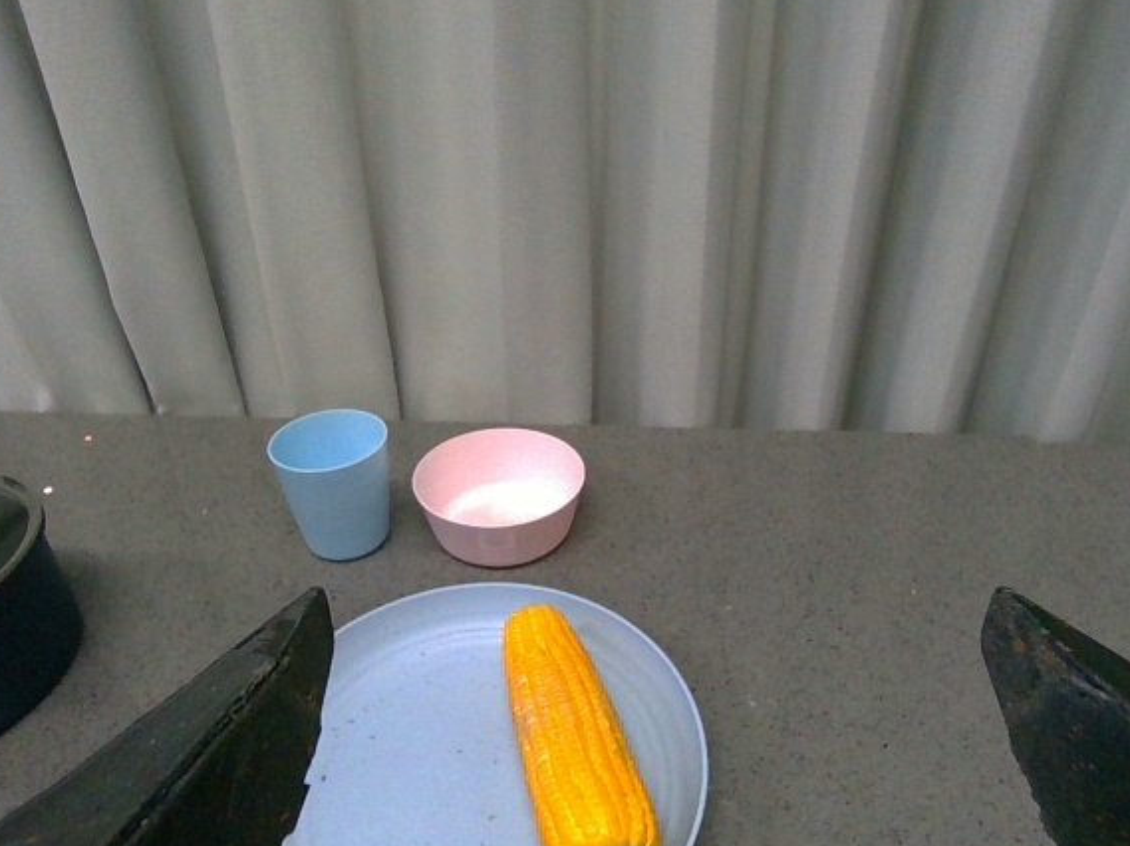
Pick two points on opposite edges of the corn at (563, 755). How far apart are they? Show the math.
Real size ≈ 4.9 cm
Edge pixels: (525, 768), (625, 735)
Size in the image = √((625 - 525)² + (768 - 735)²) = 105 px
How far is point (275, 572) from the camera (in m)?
0.533
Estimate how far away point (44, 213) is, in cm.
61.5
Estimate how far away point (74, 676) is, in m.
0.458
